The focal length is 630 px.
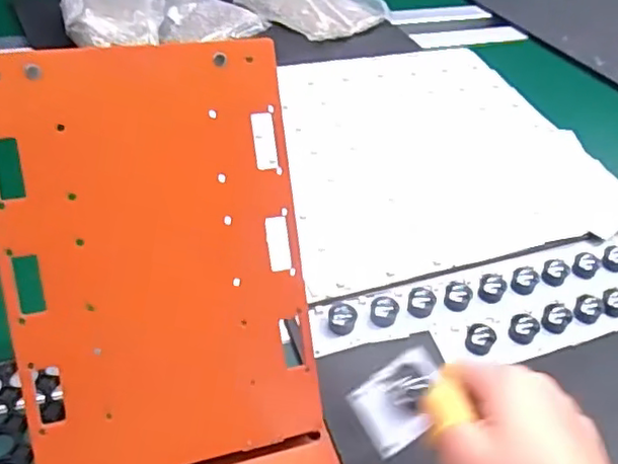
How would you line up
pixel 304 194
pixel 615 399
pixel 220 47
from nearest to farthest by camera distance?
pixel 220 47 < pixel 615 399 < pixel 304 194

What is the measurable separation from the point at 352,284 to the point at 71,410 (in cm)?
26.5

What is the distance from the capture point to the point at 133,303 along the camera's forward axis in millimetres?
347

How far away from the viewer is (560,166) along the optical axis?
694 mm

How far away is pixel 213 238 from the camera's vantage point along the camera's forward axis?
359 mm

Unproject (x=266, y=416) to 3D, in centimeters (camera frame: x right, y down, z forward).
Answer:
(-2.5, 10.9, 37.1)

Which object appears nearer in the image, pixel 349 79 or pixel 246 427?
pixel 246 427

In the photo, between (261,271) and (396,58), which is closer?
(261,271)

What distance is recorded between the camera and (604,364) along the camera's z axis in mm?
489

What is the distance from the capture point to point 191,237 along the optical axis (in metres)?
0.36

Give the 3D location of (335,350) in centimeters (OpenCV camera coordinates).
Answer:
(2.0, 9.0, 48.0)

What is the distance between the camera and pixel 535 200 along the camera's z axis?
25.60 inches

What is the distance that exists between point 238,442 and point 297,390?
45 mm

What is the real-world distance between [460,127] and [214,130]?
45.5cm

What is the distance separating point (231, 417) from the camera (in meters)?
0.37

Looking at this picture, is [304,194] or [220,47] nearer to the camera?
[220,47]

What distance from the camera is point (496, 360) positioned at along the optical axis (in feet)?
1.60

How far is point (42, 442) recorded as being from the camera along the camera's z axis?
1.091 feet

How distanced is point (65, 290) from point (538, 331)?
1.165 ft

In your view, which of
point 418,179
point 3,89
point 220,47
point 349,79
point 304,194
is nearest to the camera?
point 3,89

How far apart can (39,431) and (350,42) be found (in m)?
0.67

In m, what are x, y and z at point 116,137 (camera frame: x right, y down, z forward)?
(-0.103, -0.051, 0.340)

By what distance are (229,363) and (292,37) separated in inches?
23.04
